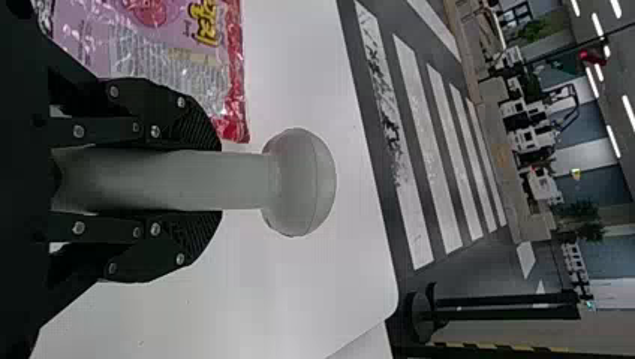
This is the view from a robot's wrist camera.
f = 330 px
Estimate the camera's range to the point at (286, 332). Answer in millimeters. About 350 millimeters.
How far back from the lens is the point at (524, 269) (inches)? About 229.2 inches.
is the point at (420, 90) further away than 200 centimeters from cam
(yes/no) Yes.
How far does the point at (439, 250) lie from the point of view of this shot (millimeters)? About 2821 millimeters.
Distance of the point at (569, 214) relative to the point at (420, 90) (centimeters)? About 1213.9 centimeters.
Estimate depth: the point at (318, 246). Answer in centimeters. About 42.7 centimeters.
